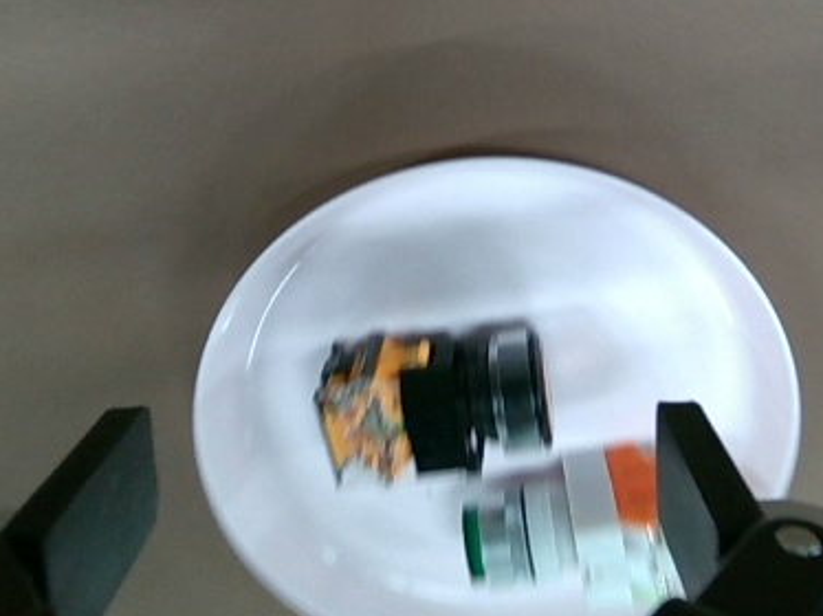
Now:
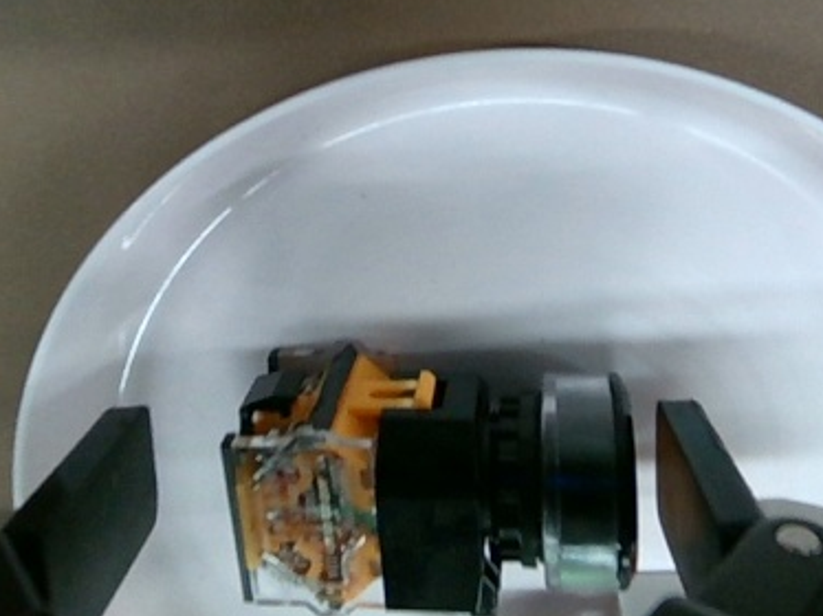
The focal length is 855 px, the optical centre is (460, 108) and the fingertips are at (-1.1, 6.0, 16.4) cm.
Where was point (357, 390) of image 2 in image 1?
[385, 359]
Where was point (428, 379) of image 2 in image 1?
[425, 346]
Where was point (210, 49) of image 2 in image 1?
[275, 173]
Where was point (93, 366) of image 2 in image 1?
[228, 367]
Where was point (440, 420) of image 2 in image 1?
[432, 368]
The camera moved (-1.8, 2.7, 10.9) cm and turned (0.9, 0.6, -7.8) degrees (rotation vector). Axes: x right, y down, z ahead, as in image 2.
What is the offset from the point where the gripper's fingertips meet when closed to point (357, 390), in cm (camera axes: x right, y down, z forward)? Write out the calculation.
In image 1: (385, 359)
Lens distortion: small
With the camera's turn undone = (385, 359) rotated by (-0.9, -0.6, 7.8) degrees = (341, 361)
Shift in y = 361 − 390 = -29 px
Pixels from centre = 361 − 108 = 253 px
Depth = (focal length × move down − pixels from centre × move ahead) / shift = (855 × 2.7 − 253 × 10.9) / (-29) = (2308.5 − 2757.7) / (-29) = -449.2 / (-29) = 15.5 cm
Right of the camera = (x − centre x) × depth / focal length = (357 − 460) × 15.5 / 855 = -1.9 cm
Down from the camera = (y − centre y) × depth / focal length = (390 − 108) × 15.5 / 855 = 5.1 cm
Offset = (right, down, depth) − fingertips = (-1.9, 5.1, 15.5) − (-1.1, 6.0, 16.4) = (-0.8, -0.9, -0.9) cm
If I closed now, would that point be between the fingertips? yes
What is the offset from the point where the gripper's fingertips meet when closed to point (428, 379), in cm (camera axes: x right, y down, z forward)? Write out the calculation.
In image 1: (425, 346)
Lens distortion: small
With the camera's turn undone = (425, 346) rotated by (-0.9, -0.6, 7.8) degrees = (383, 353)
Shift in x = 383 − 428 = -45 px
Pixels from centre = 383 − 460 = -77 px
Depth = (focal length × move right − pixels from centre × move ahead) / shift = (855 × (-1.8) − (-77) × 10.9) / (-45) = (-1539 − (-839.3)) / (-45) = -699.7 / (-45) = 15.5 cm
Right of the camera = (x − centre x) × depth / focal length = (428 − 460) × 15.5 / 855 = -0.6 cm
Down from the camera = (y − centre y) × depth / focal length = (379 − 108) × 15.5 / 855 = 4.9 cm
Offset = (right, down, depth) − fingertips = (-0.6, 4.9, 15.5) − (-1.1, 6.0, 16.4) = (0.5, -1.1, -0.9) cm
If I closed now, would that point be between the fingertips? maybe
